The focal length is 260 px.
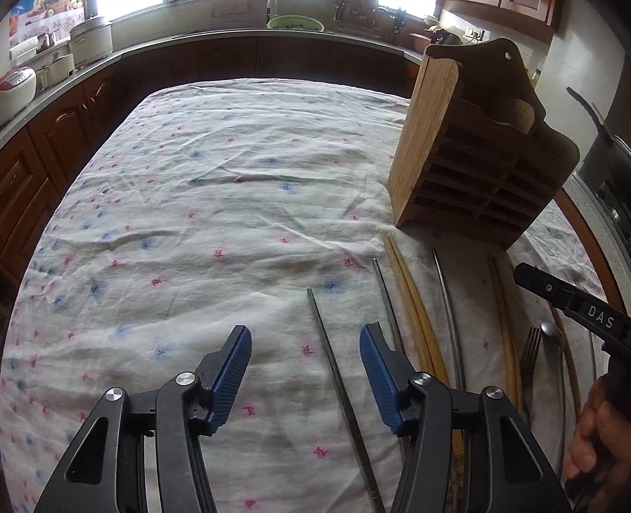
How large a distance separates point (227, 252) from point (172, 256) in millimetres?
39

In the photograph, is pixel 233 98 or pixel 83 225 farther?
pixel 233 98

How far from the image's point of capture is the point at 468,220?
192 millimetres

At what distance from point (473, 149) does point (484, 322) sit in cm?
12.5

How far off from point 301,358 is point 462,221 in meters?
0.171

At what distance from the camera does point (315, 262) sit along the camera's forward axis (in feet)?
0.555

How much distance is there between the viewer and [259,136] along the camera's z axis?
0.257 meters

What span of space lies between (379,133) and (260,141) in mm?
155

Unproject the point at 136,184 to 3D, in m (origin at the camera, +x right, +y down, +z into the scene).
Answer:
(-0.166, -0.069, 0.193)

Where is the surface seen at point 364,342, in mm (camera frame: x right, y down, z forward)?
(22, 38, 110)

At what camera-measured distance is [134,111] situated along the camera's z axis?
301 millimetres

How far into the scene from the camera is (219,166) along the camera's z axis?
0.217 metres

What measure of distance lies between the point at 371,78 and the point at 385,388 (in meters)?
1.372

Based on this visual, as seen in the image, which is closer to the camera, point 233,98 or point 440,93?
point 440,93

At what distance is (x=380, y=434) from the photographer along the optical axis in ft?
0.364

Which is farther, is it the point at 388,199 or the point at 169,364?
the point at 388,199

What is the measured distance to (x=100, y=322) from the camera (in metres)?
0.118

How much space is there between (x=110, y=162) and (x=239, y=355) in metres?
0.277

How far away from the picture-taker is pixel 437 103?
13.1 cm

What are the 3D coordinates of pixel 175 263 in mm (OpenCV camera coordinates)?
(-92, 4, 152)

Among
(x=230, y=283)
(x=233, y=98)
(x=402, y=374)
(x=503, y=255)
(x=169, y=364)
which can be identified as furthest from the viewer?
(x=233, y=98)

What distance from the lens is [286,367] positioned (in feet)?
0.416

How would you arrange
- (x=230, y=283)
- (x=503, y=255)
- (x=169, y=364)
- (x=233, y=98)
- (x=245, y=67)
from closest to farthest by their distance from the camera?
(x=169, y=364) → (x=230, y=283) → (x=503, y=255) → (x=233, y=98) → (x=245, y=67)
